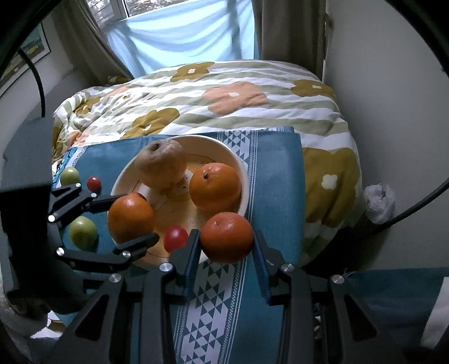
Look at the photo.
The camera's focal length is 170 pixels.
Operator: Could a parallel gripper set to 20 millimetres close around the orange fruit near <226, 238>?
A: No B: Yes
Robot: A
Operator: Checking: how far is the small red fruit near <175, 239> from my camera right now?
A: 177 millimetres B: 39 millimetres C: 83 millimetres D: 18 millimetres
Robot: A
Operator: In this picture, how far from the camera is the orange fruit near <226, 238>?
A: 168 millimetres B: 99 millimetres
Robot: B
